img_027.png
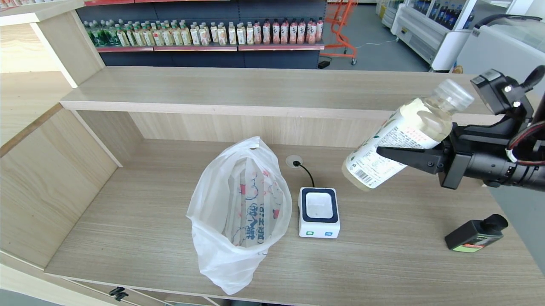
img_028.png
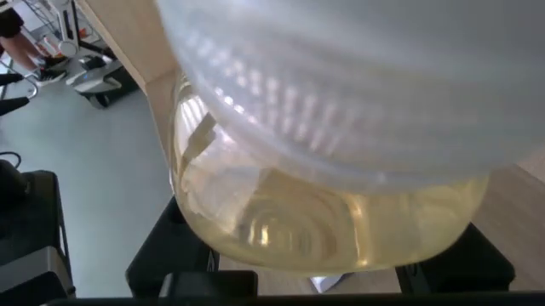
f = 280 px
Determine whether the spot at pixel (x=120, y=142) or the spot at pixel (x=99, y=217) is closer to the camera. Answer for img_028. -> spot at pixel (x=99, y=217)
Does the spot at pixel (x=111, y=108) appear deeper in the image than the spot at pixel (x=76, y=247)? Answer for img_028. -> Yes
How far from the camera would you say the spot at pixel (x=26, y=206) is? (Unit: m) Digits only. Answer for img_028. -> 0.49
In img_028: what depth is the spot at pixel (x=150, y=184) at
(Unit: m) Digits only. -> 1.61
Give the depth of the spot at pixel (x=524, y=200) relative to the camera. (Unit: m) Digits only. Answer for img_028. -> 0.38
